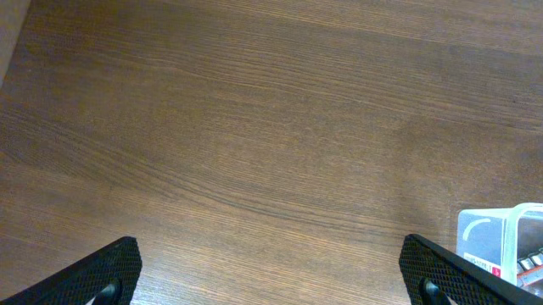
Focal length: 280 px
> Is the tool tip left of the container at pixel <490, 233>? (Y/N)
Y
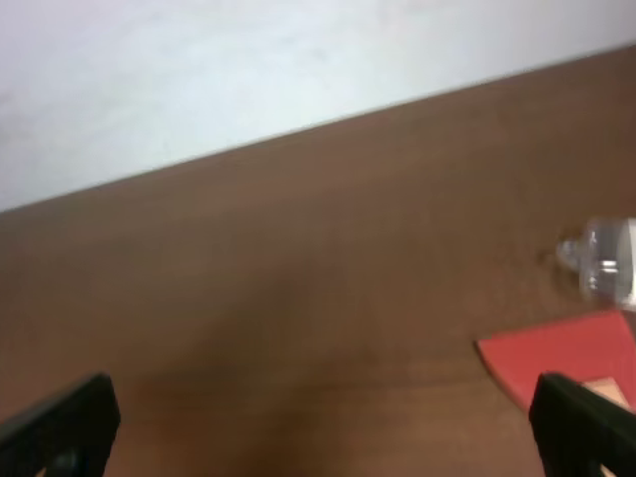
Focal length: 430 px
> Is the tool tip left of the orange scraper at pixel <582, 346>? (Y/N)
Y
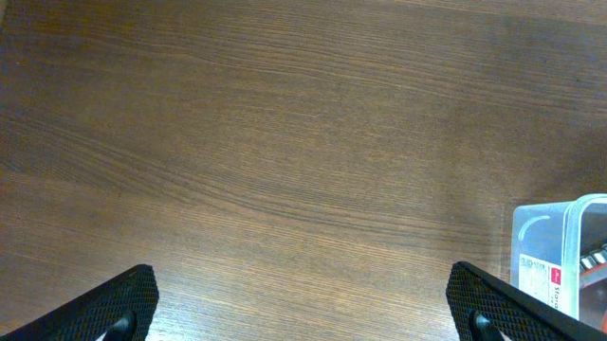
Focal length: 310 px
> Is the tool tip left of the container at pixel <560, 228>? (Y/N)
Y
